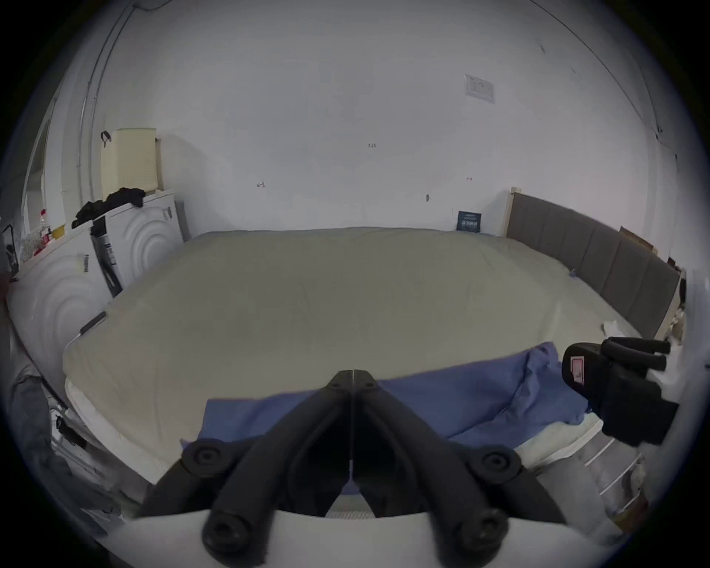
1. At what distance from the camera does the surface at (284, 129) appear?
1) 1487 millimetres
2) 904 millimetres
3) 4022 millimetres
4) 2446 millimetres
2
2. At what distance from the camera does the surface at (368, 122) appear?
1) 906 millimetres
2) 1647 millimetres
1
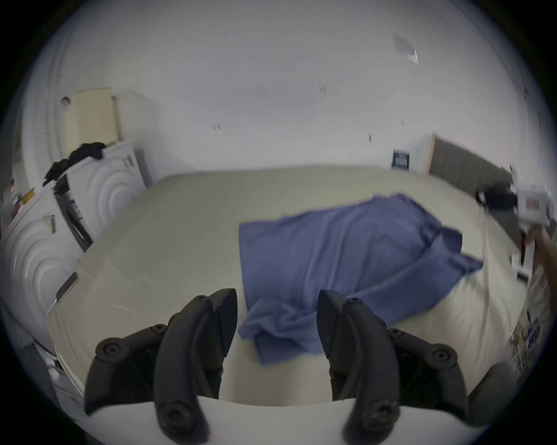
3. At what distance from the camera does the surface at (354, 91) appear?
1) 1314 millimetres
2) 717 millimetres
2
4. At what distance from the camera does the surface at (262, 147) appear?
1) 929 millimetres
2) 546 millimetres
1
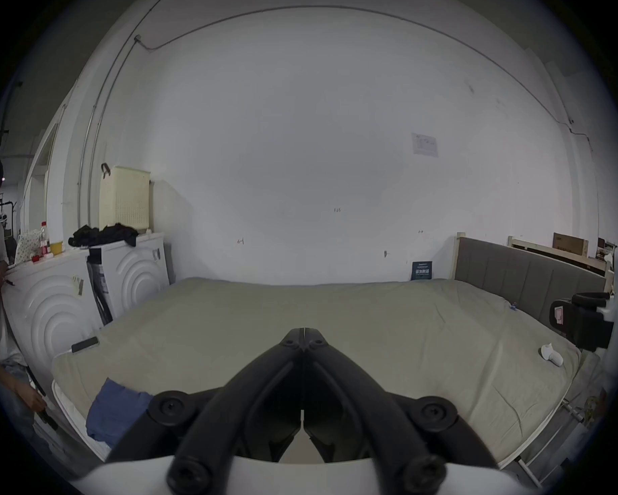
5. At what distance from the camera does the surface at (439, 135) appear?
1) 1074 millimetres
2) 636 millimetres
1
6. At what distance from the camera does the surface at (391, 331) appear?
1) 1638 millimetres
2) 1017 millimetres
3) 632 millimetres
3
